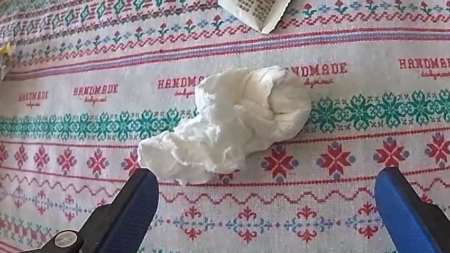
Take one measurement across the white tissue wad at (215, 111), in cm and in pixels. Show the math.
Real span ≈ 4.0 cm
Edge pixels: (200, 83), (243, 161)
Apparent span = √((243 - 200)² + (161 - 83)²) = 89 px
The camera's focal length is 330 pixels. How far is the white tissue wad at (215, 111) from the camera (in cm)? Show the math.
Distance from the camera = focal length × real span / apparent span = 330 × 4.0 / 89 = 14.8 cm
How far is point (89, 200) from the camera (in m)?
0.169
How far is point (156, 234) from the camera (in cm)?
15.7
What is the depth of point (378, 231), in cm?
13.9
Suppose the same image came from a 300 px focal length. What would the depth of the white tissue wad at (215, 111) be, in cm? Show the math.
Distance from the camera = focal length × real span / apparent span = 300 × 4.0 / 89 = 13.5 cm
